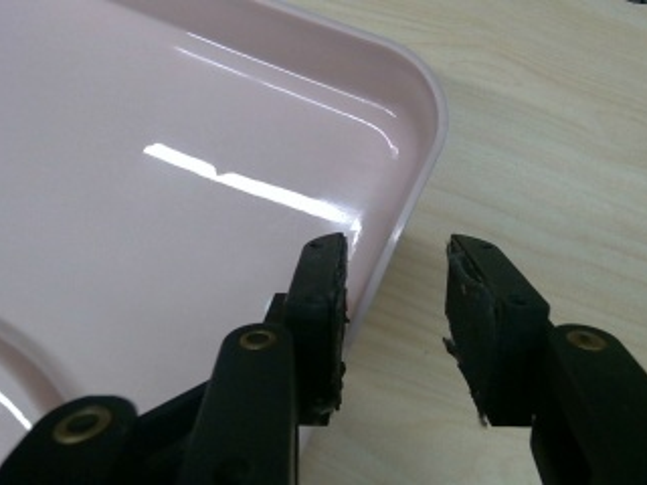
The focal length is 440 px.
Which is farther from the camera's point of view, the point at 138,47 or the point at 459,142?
the point at 138,47

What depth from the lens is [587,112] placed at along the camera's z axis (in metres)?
0.205

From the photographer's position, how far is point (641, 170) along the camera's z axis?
197 millimetres

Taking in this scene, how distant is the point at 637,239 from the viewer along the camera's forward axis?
7.65 inches

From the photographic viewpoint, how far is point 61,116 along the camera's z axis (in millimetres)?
238

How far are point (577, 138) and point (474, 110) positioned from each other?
0.052m

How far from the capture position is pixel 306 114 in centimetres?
22.3

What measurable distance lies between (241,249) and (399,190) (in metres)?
0.082

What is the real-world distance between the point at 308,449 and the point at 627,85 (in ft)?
0.773

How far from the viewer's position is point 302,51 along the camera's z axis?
0.701 feet

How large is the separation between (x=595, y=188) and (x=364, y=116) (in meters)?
0.117

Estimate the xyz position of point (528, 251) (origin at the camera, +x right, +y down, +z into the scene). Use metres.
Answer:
(0.098, 0.004, 0.203)

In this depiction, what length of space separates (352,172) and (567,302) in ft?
0.391

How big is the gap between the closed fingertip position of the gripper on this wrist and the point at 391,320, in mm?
106

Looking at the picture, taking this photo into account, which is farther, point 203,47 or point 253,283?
point 203,47

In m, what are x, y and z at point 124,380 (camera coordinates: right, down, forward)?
(-0.093, 0.065, 0.214)

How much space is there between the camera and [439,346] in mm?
206

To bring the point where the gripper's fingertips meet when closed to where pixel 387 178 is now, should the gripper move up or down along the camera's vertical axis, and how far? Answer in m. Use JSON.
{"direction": "up", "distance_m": 0.037}

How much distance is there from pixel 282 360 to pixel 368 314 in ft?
0.494

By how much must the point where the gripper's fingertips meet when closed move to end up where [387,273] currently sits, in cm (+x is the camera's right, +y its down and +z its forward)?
(1.3, 0.9, 10.3)

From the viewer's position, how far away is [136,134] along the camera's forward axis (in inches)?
9.17

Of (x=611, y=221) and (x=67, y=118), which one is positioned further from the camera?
(x=67, y=118)

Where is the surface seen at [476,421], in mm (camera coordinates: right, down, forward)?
(71, 84, 199)

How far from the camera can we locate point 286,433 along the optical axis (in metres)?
0.053

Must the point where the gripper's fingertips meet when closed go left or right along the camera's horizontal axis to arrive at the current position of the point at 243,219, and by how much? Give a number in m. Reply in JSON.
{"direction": "left", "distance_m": 0.057}
